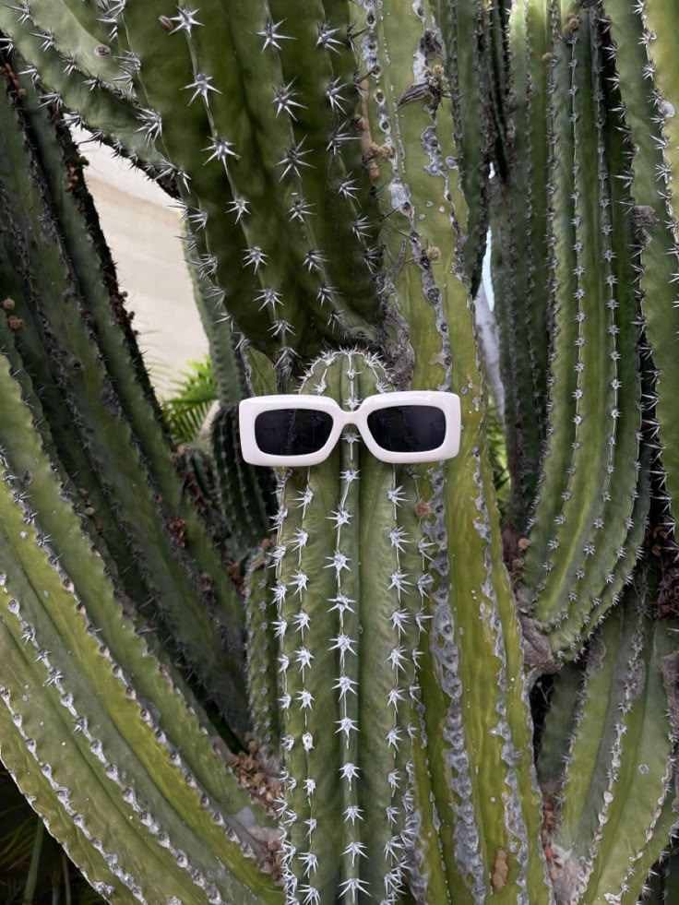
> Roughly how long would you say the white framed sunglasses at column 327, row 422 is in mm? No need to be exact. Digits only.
145
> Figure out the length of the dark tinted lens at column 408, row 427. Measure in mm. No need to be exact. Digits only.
51
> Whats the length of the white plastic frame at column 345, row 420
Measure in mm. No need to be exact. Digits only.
145
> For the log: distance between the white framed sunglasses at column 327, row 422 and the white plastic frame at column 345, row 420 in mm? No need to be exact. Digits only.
12
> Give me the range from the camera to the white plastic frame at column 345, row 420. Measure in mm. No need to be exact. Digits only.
534
